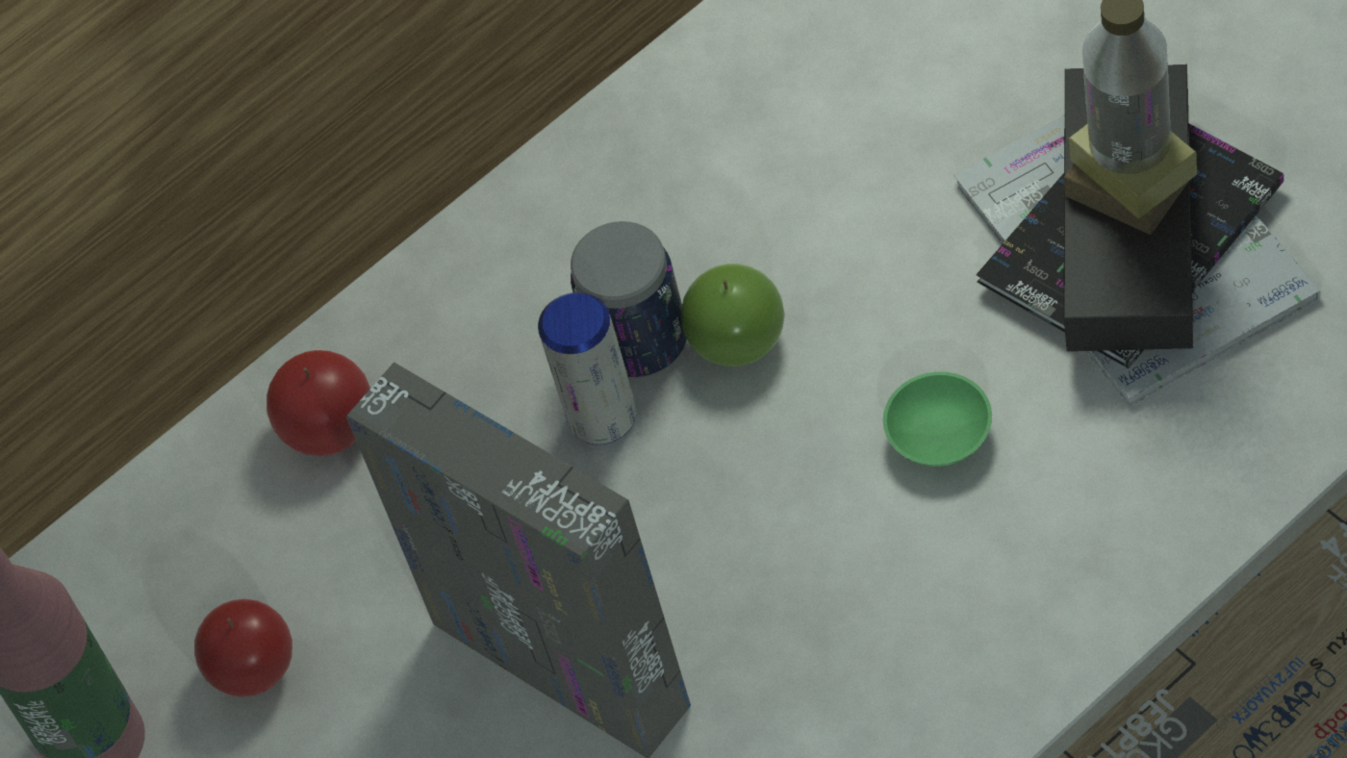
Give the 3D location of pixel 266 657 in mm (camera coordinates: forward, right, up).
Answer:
(2510, -292, -199)

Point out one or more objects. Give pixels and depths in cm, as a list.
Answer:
- bottle (1127, 88): 245.6 cm
- bowl (937, 418): 259.3 cm

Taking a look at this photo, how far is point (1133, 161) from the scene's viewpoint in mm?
2528

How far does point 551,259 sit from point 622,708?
0.444m

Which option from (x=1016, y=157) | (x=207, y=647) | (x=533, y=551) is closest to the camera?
(x=533, y=551)

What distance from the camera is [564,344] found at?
251.8 centimetres

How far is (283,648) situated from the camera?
2.522 meters

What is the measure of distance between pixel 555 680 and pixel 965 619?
29.6 cm

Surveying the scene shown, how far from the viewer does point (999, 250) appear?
2643 mm

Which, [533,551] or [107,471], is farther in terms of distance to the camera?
[107,471]

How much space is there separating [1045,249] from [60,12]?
2.691 feet

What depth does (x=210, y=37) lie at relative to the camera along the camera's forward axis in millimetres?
2970

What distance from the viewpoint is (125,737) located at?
2513mm

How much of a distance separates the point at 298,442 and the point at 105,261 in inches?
20.07

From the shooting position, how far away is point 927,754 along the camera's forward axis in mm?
2451

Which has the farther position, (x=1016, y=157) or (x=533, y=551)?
(x=1016, y=157)

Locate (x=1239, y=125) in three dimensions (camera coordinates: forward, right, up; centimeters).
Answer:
(270.1, 43.6, 19.5)

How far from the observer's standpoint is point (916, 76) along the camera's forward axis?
9.091 feet
